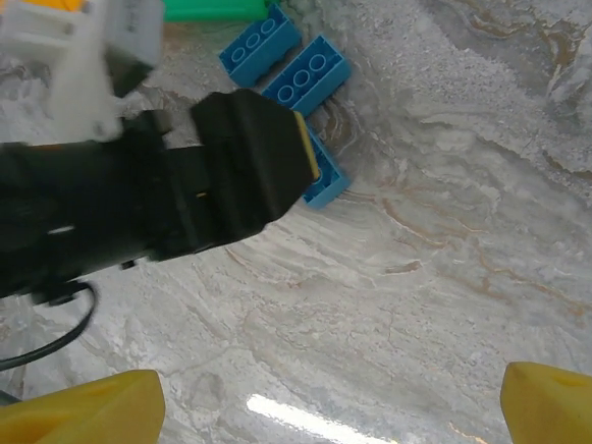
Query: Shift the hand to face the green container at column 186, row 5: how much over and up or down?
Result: 11.7 cm left and 10.5 cm up
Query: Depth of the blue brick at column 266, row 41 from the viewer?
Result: approximately 30.3 cm
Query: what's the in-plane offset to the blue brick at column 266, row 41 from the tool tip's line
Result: 4.7 cm left and 7.7 cm up
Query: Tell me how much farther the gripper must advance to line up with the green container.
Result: approximately 30.8 cm
